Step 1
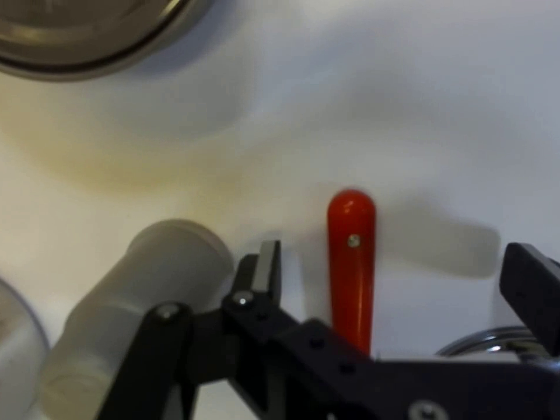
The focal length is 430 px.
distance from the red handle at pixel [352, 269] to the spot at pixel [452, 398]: 8.0 centimeters
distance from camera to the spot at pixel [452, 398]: 8.2 centimeters
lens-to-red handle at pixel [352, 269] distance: 16.1 centimeters
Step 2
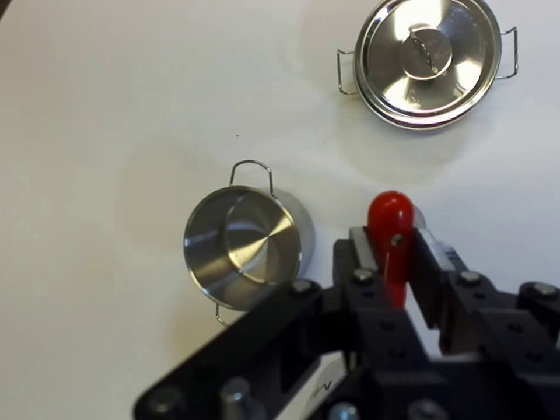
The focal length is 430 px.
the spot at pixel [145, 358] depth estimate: 45.3 centimeters
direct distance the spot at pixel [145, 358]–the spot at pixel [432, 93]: 37.5 centimeters
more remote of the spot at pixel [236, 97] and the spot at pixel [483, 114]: the spot at pixel [236, 97]
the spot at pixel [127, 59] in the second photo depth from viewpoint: 43.6 centimeters
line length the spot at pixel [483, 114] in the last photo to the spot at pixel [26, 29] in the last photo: 46.7 centimeters
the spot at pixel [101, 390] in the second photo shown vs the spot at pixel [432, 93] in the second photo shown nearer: the spot at pixel [432, 93] in the second photo shown
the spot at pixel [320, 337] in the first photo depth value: 9.3 centimeters
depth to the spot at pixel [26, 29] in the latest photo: 47.4 centimeters
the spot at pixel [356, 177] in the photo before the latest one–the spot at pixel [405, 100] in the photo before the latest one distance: 3.3 centimeters
